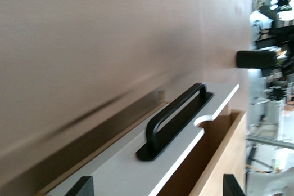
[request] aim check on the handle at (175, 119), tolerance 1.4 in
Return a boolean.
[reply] true
